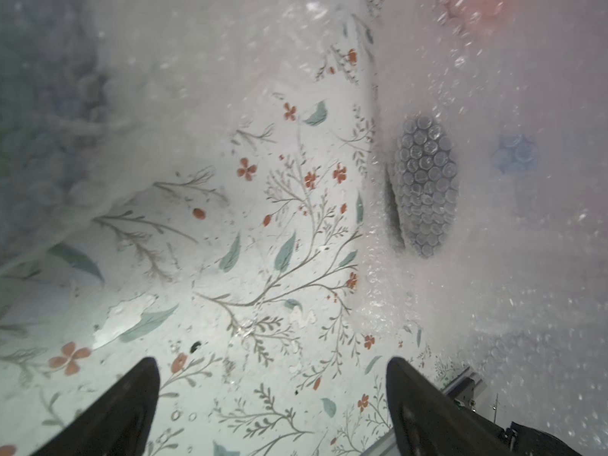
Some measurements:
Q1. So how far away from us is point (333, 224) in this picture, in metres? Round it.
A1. It's 0.22 metres away.

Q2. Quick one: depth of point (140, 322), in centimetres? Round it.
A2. Close to 13 centimetres.

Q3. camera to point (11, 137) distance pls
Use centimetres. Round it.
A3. Estimated at 9 centimetres.

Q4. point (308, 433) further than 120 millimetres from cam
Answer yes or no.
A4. yes

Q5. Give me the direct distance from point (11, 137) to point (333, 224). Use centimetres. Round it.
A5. Roughly 20 centimetres in a straight line.

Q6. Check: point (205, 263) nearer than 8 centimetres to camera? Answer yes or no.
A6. no

